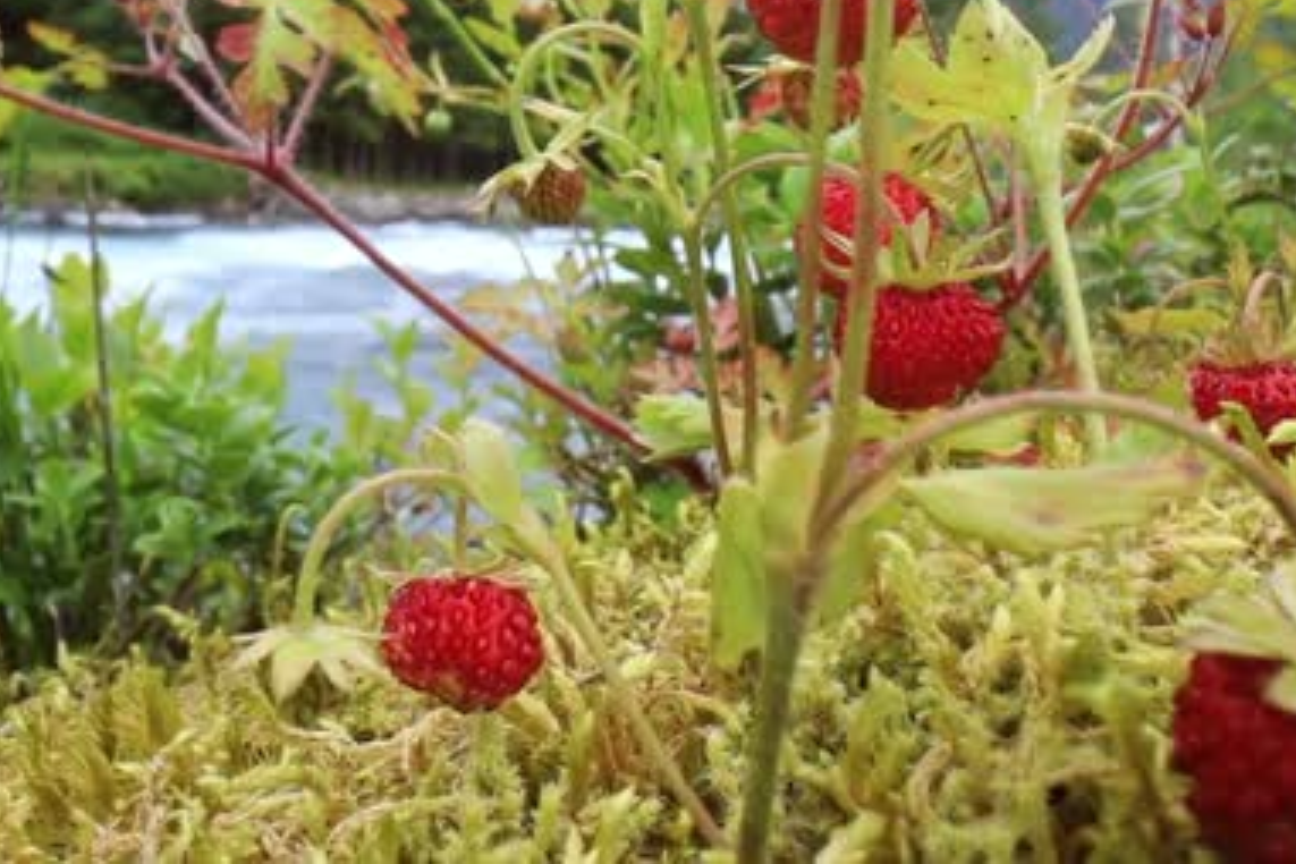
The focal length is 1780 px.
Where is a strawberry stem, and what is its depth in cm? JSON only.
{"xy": [1154, 420], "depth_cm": 8.5}
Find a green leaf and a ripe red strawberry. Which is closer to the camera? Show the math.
Green leaf: at (1045, 501), depth ≈ 8.8 cm
Ripe red strawberry: at (804, 5), depth ≈ 12.8 cm
Depths: 8.8 < 12.8
Answer: green leaf
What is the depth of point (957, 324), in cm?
13.9
